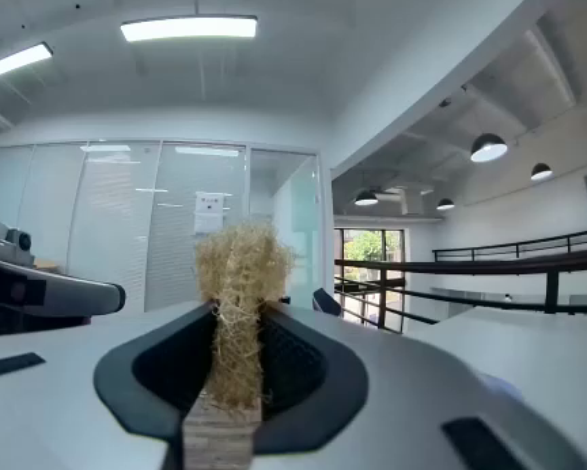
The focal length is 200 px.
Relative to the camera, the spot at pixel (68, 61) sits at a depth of 1.21 m.
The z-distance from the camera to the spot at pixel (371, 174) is 5.95 m.
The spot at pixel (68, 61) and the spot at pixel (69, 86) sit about 0.47 m from each other.
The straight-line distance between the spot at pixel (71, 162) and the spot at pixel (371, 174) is 6.90 m.
